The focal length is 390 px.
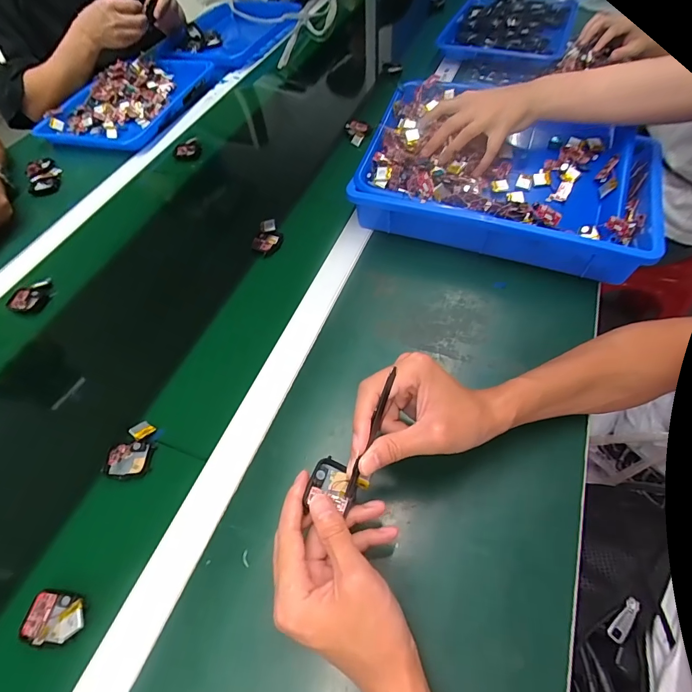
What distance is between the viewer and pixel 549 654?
0.958ft

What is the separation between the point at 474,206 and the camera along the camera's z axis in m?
0.496

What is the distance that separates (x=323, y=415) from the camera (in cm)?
41.6

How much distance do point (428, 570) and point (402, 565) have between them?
0.069 ft

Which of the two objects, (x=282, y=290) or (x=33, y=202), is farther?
(x=33, y=202)

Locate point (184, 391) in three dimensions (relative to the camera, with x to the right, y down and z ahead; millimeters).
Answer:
(-185, 51, 451)

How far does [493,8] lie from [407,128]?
0.630m

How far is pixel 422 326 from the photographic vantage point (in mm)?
468

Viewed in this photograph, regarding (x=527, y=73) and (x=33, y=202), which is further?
(x=527, y=73)

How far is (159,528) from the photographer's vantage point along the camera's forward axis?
36.1 centimetres

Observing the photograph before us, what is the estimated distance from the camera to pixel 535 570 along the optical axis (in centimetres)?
32.3

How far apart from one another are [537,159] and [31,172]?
0.845 metres

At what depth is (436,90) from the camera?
22.92 inches

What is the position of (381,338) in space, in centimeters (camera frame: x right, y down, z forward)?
(4.2, -0.8, 45.9)

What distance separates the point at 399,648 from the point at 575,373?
0.260 meters

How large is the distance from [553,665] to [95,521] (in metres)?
0.398

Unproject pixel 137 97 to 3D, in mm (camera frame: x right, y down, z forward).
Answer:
(-429, -512, 813)

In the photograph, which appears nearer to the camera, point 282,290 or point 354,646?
point 354,646

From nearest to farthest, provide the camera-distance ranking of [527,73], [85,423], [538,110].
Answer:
[538,110], [527,73], [85,423]

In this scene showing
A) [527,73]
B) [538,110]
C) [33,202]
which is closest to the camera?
[538,110]

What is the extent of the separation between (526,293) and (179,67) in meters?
0.914

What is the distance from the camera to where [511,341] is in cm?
45.3

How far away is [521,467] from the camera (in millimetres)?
367
